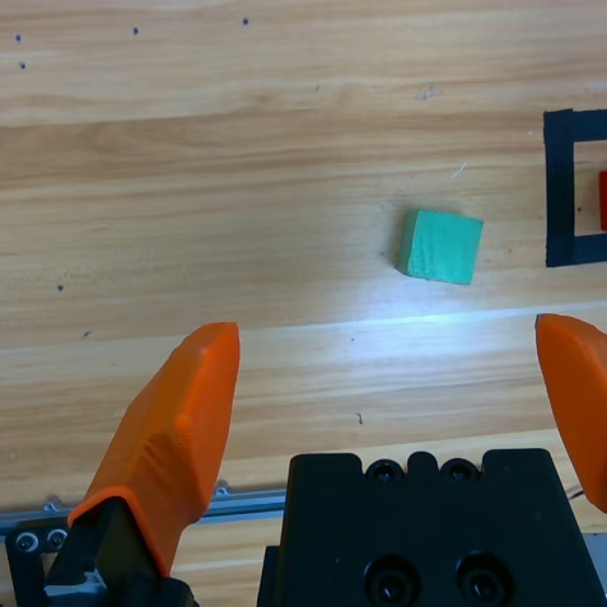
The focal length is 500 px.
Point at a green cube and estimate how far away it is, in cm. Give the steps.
Pixel: (442, 246)
Edge pixels: (431, 280), (442, 210)
Apparent span = √((442 − 431)² + (280 − 210)²) = 71 px
True span ≈ 4.2 cm
Distance = focal length × true span / apparent span = 500 × 4.2 / 71 = 29.6 cm
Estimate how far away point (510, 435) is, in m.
0.364
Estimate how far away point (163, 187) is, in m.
0.320
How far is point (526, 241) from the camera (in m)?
0.342
